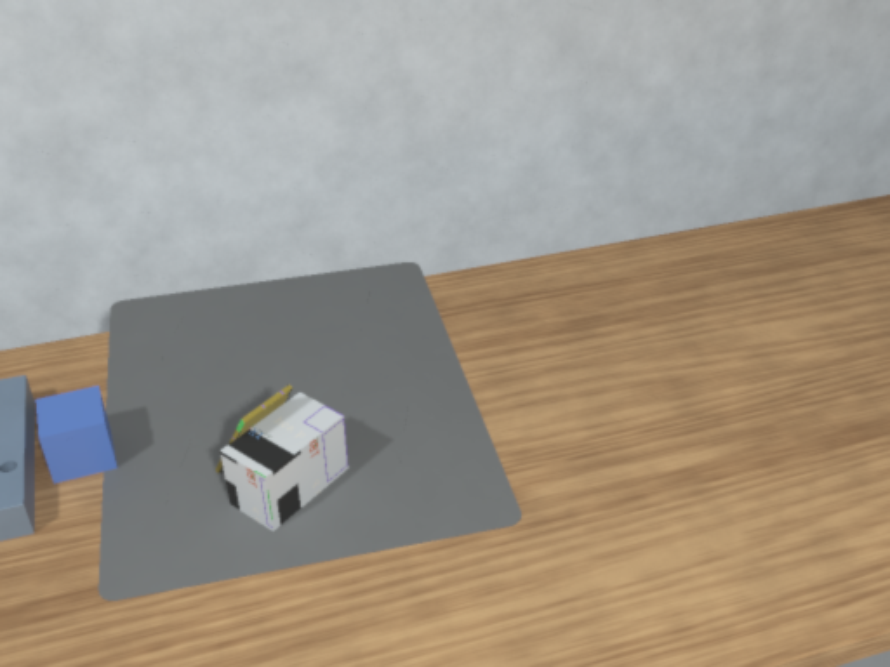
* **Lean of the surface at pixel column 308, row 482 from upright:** 0°
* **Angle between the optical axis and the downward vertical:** 53°
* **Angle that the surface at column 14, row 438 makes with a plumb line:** 88°
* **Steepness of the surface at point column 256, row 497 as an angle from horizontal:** 90°
